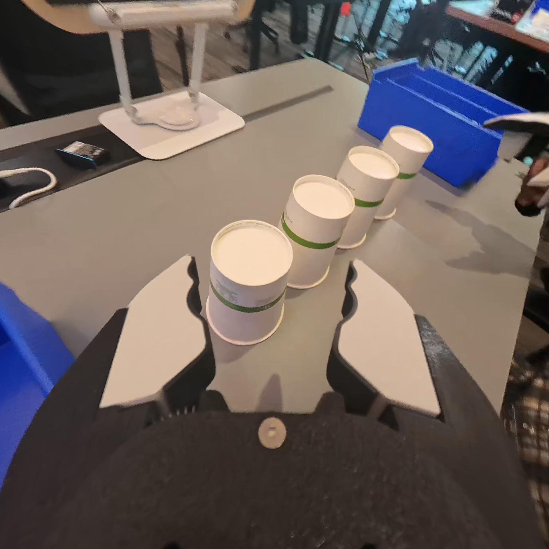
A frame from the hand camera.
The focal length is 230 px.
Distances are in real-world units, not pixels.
The vector from the point at <30, 29> to the point at <3, 318> has a length of 100.2 cm.
The vector from the point at <76, 13> to the point at <262, 322> has a length of 38.0 cm.
The vector from the point at <32, 369> to the point at <274, 417> has a length of 14.9 cm.
The range from the camera to the point at <30, 29> is 63.4 cm.
